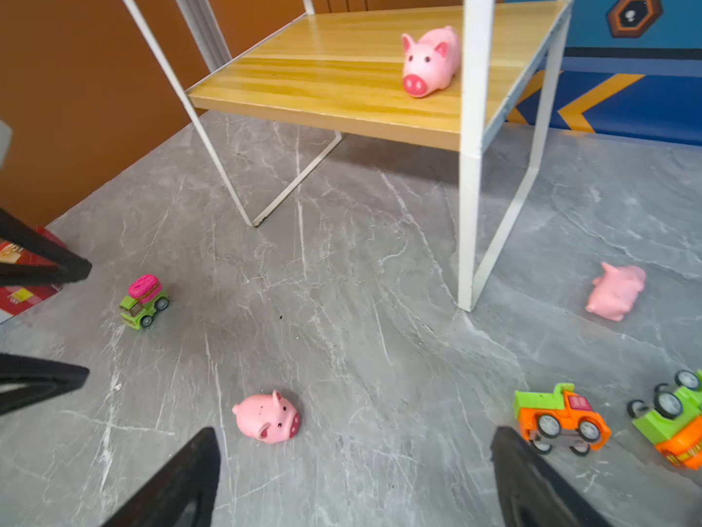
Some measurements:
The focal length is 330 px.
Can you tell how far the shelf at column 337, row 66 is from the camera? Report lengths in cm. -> 27.5
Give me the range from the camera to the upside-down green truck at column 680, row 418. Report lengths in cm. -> 19.5
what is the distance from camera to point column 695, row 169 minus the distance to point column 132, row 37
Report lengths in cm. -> -28.9
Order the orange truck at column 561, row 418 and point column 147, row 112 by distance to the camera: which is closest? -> orange truck at column 561, row 418
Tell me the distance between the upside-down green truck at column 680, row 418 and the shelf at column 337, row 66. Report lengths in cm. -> 32.9
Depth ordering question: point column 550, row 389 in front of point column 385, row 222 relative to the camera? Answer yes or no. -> yes
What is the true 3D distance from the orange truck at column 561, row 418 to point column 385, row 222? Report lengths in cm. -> 24.3
